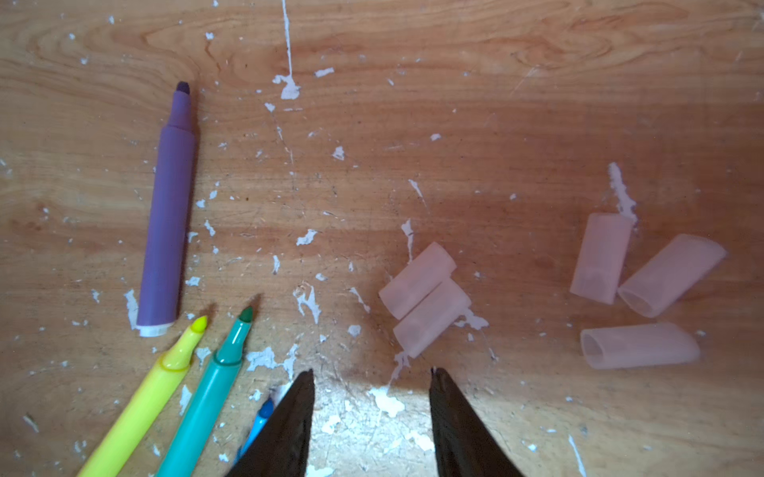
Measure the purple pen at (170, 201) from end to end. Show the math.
Actual size ≈ 12.4 cm
Edges: (154, 335), (185, 82)
Apparent size = √((185 - 154)² + (335 - 82)²) = 255 px
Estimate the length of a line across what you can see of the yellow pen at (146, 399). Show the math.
Actual size ≈ 1.4 cm
Edges: (135, 392), (161, 409)
Apparent size = √((161 - 135)² + (409 - 392)²) = 31 px
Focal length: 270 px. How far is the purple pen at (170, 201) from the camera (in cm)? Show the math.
Depth = focal length × actual size / apparent size = 270 × 12.4 / 255 = 13.1 cm
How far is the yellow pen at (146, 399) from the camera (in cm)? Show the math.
Depth = focal length × actual size / apparent size = 270 × 1.4 / 31 = 12.2 cm
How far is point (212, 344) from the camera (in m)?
0.14
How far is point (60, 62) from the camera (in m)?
0.16
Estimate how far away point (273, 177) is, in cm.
14.4
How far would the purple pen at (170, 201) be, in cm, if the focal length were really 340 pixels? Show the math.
Depth = focal length × actual size / apparent size = 340 × 12.4 / 255 = 16.5 cm
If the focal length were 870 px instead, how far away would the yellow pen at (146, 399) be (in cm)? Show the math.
Depth = focal length × actual size / apparent size = 870 × 1.4 / 31 = 39.3 cm
